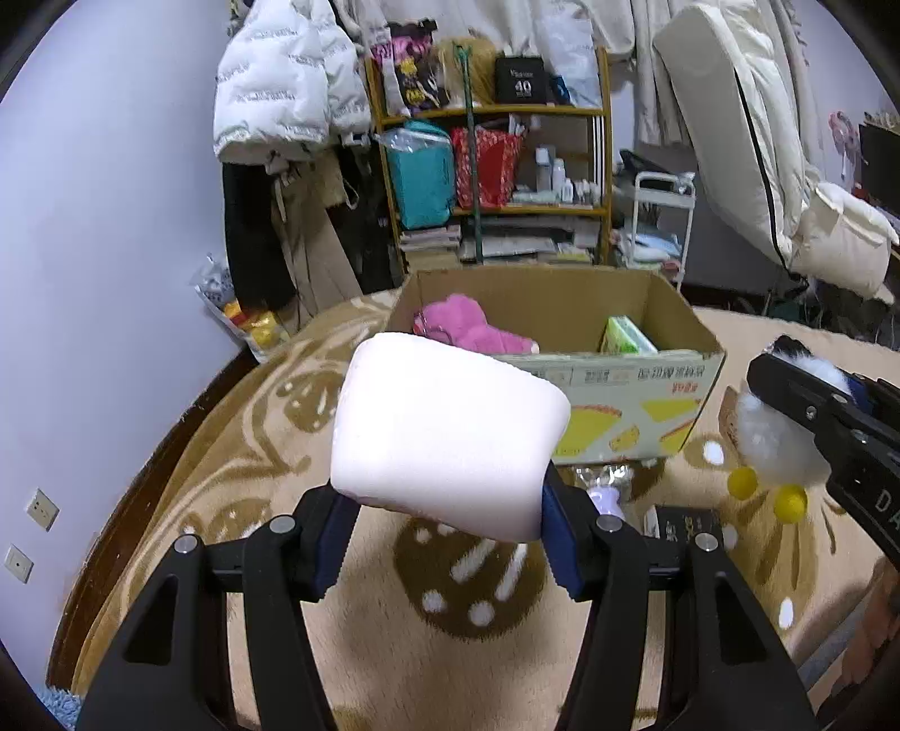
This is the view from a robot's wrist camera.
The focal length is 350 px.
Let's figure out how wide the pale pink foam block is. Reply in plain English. In reality, the pale pink foam block is 6.4 centimetres wide.
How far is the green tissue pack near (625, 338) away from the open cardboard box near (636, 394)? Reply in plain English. As the crow flies, the green tissue pack to the open cardboard box is 10.8 centimetres.
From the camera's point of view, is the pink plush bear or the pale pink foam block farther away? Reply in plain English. In terms of distance to the camera, between the pale pink foam block and the pink plush bear the larger belongs to the pink plush bear.
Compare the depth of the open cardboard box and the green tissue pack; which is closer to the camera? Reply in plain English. From the camera's viewpoint, the closer of the open cardboard box and the green tissue pack is the open cardboard box.
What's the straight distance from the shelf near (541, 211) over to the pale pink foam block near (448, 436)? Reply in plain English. The shelf and the pale pink foam block sit about 103.8 centimetres from each other.
